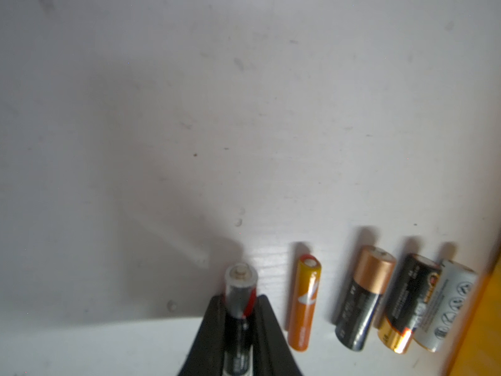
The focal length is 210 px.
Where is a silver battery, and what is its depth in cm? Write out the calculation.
Location: (457, 277)
Edges: (428, 349), (461, 264)
Span in pixels = √((461 − 428)² + (349 − 264)²) = 91 px
Physical span ≈ 5.1 cm
Distance from the camera = focal length × physical span ÷ span in pixels = 210 × 5.1 ÷ 91 = 11.8 cm
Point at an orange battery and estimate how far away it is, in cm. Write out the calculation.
Location: (309, 265)
Edges: (295, 349), (311, 255)
Span in pixels = √((311 − 295)² + (349 − 255)²) = 95 px
Physical span ≈ 4.6 cm
Distance from the camera = focal length × physical span ÷ span in pixels = 210 × 4.6 ÷ 95 = 10.2 cm
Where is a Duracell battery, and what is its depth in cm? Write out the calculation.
Location: (375, 264)
Edges: (344, 345), (381, 249)
Span in pixels = √((381 − 344)² + (345 − 249)²) = 103 px
Physical span ≈ 5.1 cm
Distance from the camera = focal length × physical span ÷ span in pixels = 210 × 5.1 ÷ 103 = 10.4 cm
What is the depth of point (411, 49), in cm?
8.3
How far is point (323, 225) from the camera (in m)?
0.10
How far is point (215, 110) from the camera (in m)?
0.07
